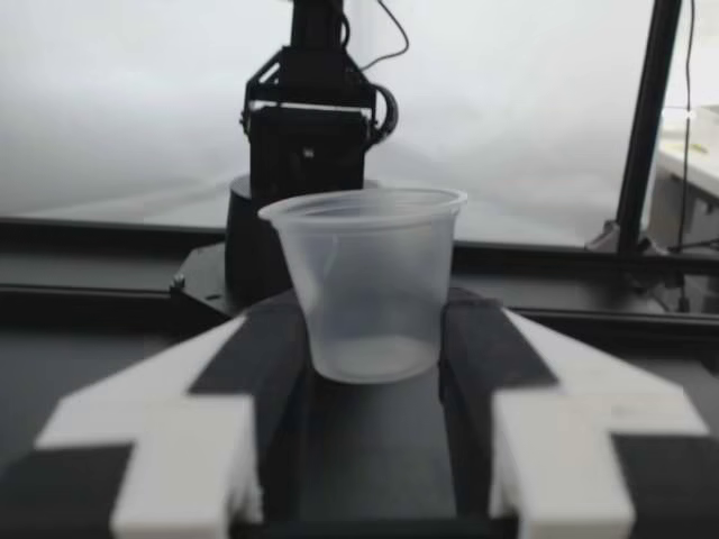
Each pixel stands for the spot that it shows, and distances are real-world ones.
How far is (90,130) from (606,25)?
1.867ft

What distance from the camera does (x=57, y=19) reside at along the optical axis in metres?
0.758

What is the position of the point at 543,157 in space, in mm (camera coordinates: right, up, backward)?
(179, 120, -795)

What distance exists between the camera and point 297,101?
1.706 feet

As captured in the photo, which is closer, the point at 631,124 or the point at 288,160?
the point at 288,160

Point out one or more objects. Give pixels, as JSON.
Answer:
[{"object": "cup", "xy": [365, 280]}]

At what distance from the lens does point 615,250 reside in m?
0.735

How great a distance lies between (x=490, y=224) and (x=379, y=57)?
0.227 metres

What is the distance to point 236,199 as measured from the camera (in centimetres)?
51.9

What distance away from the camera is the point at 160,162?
82.8cm

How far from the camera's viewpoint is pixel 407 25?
0.776 m

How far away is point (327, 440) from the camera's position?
0.394m

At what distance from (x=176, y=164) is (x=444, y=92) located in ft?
1.043

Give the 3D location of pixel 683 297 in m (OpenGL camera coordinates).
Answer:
(0.291, -0.030, -0.691)

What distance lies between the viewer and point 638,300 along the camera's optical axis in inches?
25.80

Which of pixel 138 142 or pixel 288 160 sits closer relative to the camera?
pixel 288 160

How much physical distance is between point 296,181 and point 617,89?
40.0cm
